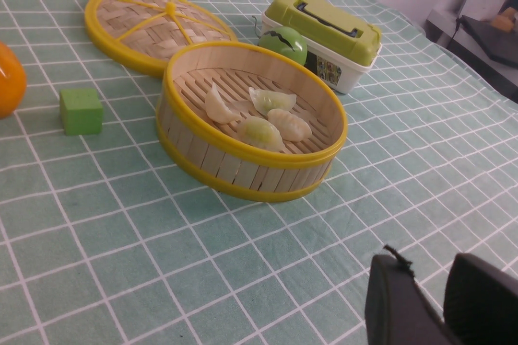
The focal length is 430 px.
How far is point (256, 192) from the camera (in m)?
0.458
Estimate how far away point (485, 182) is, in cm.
64.7
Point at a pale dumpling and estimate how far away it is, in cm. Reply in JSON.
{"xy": [294, 127], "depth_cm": 50.7}
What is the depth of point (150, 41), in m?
0.577
